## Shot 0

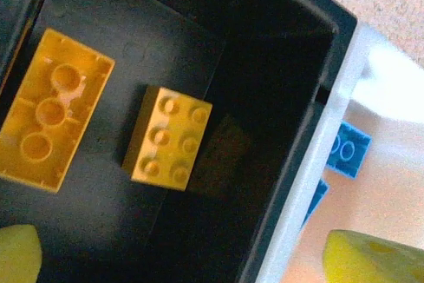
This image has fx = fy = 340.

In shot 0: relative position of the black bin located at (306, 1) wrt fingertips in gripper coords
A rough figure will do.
5 cm to the right, 6 cm up and 7 cm forward from the fingertips.
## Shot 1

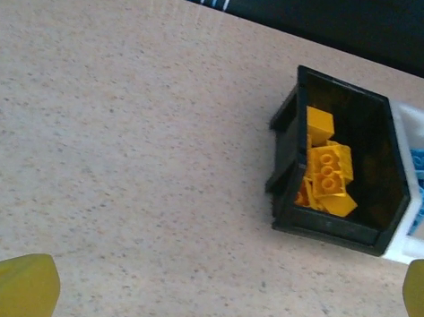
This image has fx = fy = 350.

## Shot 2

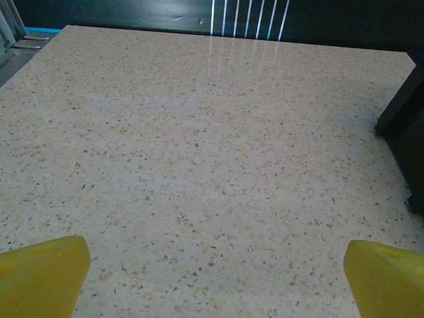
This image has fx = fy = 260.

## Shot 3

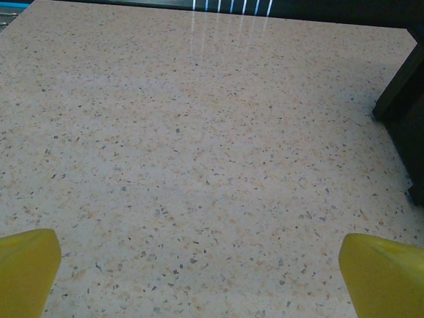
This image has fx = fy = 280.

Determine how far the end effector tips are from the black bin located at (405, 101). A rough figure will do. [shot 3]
The gap is 24 cm.
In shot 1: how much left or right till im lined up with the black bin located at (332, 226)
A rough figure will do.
Maybe 10 cm to the right.
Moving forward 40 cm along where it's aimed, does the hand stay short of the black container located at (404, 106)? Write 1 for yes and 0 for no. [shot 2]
0
